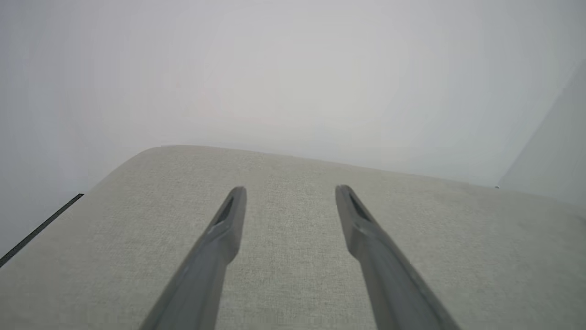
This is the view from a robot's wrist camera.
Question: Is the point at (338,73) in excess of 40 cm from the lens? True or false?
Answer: True.

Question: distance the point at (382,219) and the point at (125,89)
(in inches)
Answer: About 24.1 in.

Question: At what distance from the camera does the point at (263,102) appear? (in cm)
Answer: About 55.3 cm.

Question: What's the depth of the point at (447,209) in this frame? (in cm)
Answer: About 35.2 cm.

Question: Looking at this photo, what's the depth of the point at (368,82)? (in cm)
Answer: About 53.9 cm.

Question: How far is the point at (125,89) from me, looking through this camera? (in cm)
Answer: About 51.8 cm.

